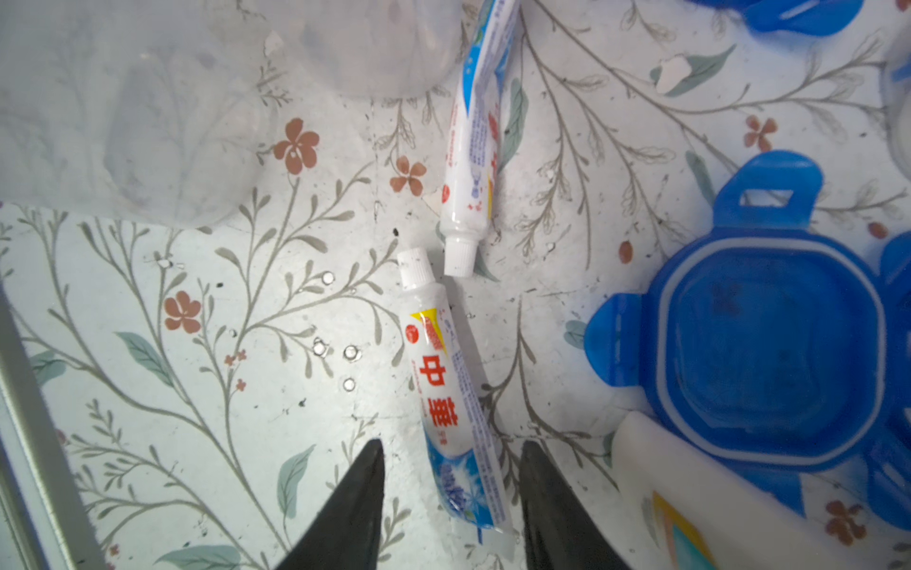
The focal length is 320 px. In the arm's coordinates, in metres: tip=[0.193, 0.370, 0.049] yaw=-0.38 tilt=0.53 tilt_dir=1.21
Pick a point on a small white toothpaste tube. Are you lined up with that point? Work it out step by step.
Small white toothpaste tube: at (444, 385)
Spot straight below the gripper: (454, 437)
Offset right in the picture ≈ -0.003 m
Offset up in the picture ≈ 0.017 m
Picture right, in the arm's axes = (cos(yaw), sin(yaw)) = (cos(-0.38), sin(-0.38)) = (0.929, -0.371)
Picture up, in the arm's axes = (-sin(yaw), cos(yaw)) = (0.371, 0.929)
Move = offset right · picture right + offset up · picture up = -0.003 · (0.929, -0.371) + 0.017 · (0.371, 0.929) = (0.004, 0.017) m
New position = tip + move = (0.193, 0.370) + (0.004, 0.017) = (0.197, 0.387) m
Length of the move = √(0.004² + 0.017²) = 0.017 m
Lined up (within 0.02 m)? 0.017 < 0.02, so yes
